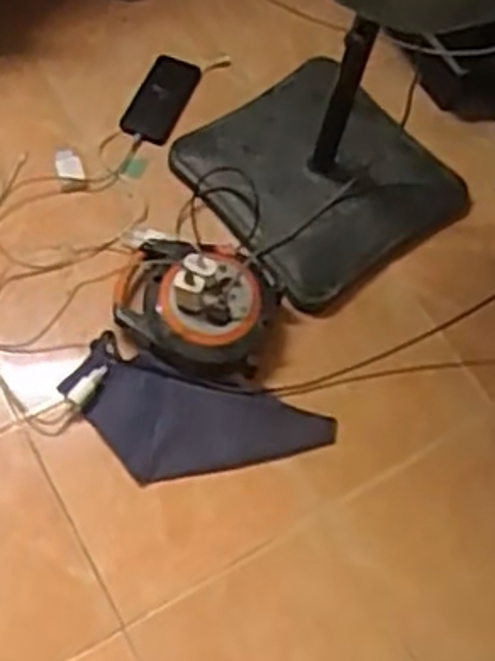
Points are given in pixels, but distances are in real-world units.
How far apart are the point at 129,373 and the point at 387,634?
1.573 ft

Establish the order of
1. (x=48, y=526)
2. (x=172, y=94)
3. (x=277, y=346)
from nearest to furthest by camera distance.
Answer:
(x=48, y=526), (x=277, y=346), (x=172, y=94)

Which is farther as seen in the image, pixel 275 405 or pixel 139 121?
pixel 139 121

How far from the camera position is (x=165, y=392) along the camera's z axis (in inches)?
55.33

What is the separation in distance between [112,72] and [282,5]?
30.7 centimetres

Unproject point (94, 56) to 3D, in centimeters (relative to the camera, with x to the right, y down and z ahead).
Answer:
(-26.4, -47.2, 165.5)

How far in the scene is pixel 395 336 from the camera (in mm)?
1511

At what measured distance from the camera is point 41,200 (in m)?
1.516

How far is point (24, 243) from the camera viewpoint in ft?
4.828

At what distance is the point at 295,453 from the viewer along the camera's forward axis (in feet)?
4.643

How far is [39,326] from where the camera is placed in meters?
1.438

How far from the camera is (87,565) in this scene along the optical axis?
131.0 centimetres

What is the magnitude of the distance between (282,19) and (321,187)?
303mm

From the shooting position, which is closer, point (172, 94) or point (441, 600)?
point (441, 600)

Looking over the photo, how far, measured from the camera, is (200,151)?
1.573 metres

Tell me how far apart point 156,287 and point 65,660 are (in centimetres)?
50.5

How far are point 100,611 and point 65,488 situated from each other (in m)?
0.163

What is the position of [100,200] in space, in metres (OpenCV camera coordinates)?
(-0.232, -0.205, 1.542)

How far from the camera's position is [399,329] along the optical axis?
151.5 centimetres

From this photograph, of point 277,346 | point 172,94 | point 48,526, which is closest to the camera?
point 48,526

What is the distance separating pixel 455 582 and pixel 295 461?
0.255 metres

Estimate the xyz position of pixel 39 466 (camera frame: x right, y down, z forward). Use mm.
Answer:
(-283, 184, 1352)

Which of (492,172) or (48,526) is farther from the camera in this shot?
(492,172)
